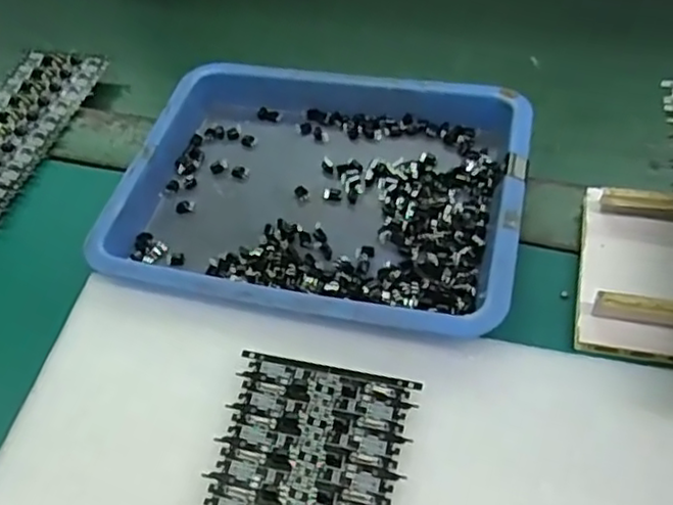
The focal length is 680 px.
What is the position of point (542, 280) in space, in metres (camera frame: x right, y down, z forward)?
(0.104, 0.014, 0.349)

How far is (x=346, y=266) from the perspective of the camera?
0.354 metres

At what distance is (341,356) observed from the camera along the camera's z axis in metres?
0.311

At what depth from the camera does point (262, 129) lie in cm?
43.3

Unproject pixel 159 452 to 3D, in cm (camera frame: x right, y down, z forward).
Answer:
(-7.6, 8.6, 29.3)

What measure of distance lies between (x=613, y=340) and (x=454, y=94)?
171mm

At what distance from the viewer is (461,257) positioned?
35.3 centimetres

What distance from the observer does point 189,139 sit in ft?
1.400

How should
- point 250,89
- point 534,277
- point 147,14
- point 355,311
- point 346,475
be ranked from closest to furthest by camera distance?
point 346,475
point 355,311
point 534,277
point 250,89
point 147,14

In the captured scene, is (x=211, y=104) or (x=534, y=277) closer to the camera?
(x=534, y=277)

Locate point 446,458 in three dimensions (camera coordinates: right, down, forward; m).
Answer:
(0.045, 0.085, 0.283)

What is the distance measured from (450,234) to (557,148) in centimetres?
10.9

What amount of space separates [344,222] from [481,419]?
0.434ft

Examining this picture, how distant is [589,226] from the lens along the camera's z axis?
0.357 meters

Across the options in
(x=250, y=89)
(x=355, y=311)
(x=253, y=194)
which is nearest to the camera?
(x=355, y=311)

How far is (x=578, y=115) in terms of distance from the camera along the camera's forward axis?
44.6 centimetres

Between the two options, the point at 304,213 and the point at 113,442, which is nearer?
the point at 113,442

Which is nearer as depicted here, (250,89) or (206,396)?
(206,396)

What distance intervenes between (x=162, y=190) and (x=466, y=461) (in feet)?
0.755

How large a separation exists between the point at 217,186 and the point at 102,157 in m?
0.092

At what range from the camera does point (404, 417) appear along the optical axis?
0.295m

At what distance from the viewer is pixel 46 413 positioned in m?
0.310

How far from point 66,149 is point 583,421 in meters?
0.347
